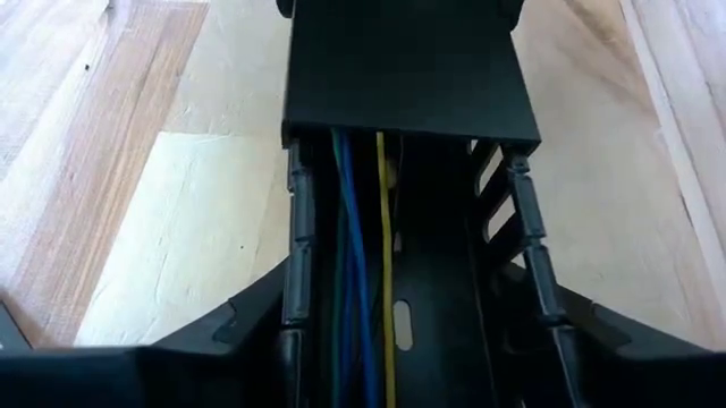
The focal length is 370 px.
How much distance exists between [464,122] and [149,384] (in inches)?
2.88

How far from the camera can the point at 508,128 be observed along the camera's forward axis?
0.270 ft

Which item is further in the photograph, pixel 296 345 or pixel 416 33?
pixel 416 33

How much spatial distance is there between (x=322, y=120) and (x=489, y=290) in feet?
0.200

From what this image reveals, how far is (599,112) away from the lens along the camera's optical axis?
0.194 metres

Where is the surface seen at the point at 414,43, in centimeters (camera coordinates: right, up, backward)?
(1.2, 4.2, -9.3)

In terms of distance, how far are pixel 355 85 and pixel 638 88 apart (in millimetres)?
195

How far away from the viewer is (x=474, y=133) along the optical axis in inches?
3.19

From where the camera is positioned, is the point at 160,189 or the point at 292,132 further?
the point at 160,189

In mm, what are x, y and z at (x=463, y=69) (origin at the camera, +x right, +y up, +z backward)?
(24, 34, -90)

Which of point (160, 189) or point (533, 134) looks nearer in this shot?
point (533, 134)

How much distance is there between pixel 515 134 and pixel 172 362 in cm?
7.6

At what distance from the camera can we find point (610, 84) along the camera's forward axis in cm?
20.1

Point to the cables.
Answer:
(356, 235)

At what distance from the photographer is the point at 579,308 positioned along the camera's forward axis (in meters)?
0.071

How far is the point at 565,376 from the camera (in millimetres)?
66

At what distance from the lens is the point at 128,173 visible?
0.170 m

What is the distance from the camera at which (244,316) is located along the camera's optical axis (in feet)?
0.223
